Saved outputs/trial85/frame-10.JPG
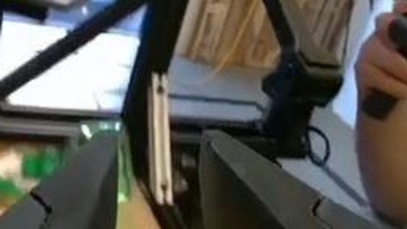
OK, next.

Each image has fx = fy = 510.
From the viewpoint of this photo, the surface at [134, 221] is 561 millimeters away.
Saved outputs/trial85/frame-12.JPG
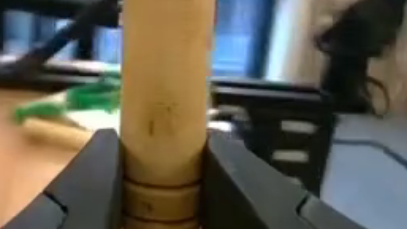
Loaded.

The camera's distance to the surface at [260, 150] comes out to 770 millimeters.
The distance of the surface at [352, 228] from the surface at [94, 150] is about 44 millimeters.
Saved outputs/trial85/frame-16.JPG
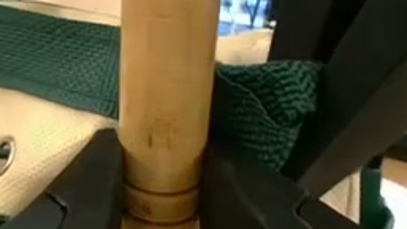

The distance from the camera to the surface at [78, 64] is 116 millimeters.
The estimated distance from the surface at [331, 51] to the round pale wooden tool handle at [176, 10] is 41 millimeters.
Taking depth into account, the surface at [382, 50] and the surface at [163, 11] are 41 millimeters apart.
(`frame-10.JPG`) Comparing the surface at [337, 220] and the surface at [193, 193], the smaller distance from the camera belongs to the surface at [337, 220].
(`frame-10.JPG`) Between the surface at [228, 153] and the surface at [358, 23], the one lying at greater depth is the surface at [358, 23].
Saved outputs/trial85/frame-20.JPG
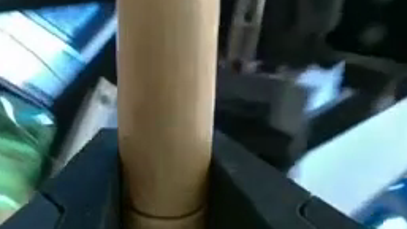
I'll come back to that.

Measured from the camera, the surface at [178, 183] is 92 millimeters away.
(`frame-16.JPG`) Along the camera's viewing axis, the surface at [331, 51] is 110 millimeters out.
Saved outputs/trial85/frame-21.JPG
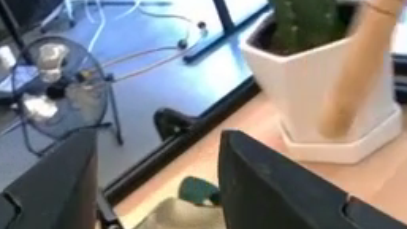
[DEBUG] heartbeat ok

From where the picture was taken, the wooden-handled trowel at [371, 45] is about 242 millimeters away.
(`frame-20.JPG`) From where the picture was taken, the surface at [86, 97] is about 520 millimeters away.
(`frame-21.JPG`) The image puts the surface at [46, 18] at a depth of 4408 millimeters.
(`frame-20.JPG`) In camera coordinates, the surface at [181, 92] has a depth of 86 millimeters.
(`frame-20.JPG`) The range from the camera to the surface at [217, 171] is 89 millimeters.
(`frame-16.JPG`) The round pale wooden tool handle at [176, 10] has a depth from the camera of 83 millimeters.
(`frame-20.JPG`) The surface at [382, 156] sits 3372 millimeters from the camera.
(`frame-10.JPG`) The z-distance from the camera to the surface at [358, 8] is 3695 millimeters.
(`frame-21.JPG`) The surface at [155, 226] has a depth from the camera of 356 millimeters.
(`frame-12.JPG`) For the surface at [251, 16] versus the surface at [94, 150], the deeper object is the surface at [251, 16].
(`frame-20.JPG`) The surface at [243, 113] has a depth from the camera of 217 millimeters.
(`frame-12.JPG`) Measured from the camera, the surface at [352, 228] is 71 millimeters away.
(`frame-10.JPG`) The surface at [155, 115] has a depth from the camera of 634 millimeters.
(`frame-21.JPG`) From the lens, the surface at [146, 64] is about 3298 millimeters away.
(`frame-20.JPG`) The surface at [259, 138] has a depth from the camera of 224 millimeters.
